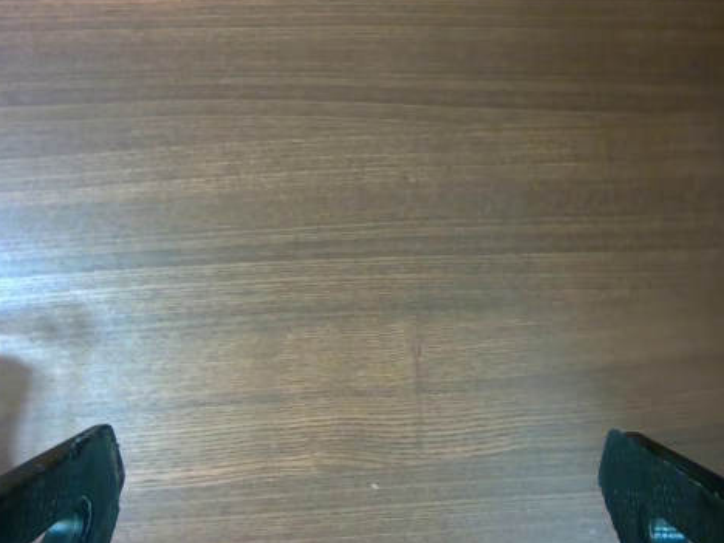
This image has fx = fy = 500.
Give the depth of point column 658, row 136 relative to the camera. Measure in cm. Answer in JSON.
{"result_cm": 40.4}
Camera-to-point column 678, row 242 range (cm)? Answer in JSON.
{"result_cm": 38.6}
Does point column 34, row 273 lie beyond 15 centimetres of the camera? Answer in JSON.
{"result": true}
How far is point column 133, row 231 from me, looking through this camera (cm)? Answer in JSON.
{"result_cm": 37.2}
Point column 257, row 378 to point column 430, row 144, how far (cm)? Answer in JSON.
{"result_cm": 22.0}
